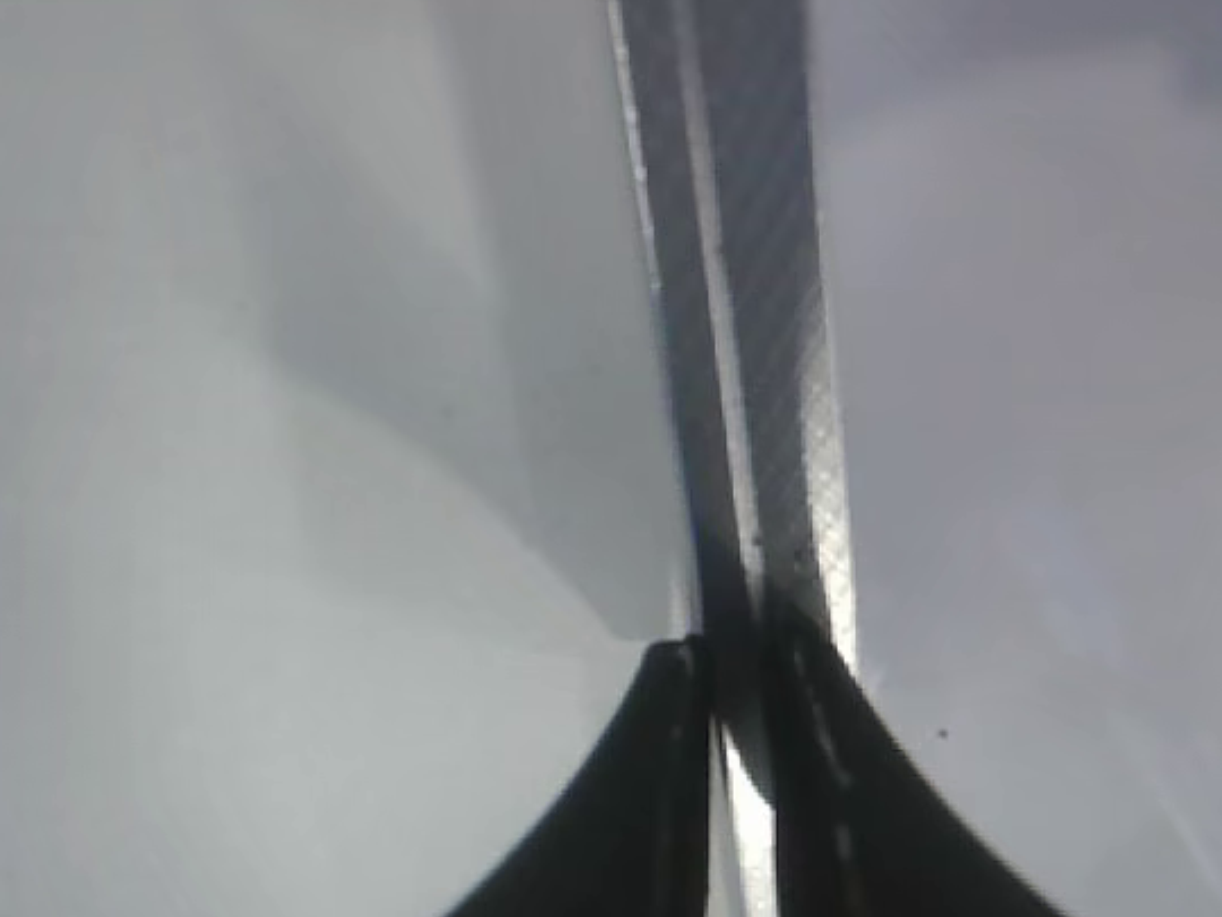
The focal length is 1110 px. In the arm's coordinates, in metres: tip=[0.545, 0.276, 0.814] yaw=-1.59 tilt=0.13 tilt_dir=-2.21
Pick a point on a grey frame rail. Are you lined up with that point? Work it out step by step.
Grey frame rail: at (745, 270)
Spot straight below the gripper: (727, 645)
Gap right in the image ≈ 0.002 m
Gap up in the image ≈ 0.048 m
Image right, in the arm's axes = (cos(yaw), sin(yaw)) = (cos(-1.59), sin(-1.59)) = (-0.019, -1.000)
Image up, in the arm's axes = (-sin(yaw), cos(yaw)) = (1.000, -0.019)
Move = gap right × image right + gap up × image up = 0.002 × (-0.019, -1.000) + 0.048 × (1.000, -0.019) = (0.048, -0.003) m
Target = tip + move = (0.545, 0.276) + (0.048, -0.003) = (0.593, 0.273) m
Distance to move = √(0.048² + (-0.003)²) = 0.048 m
Lined up (within 0.02 m)? 0.048 ≥ 0.02, so no
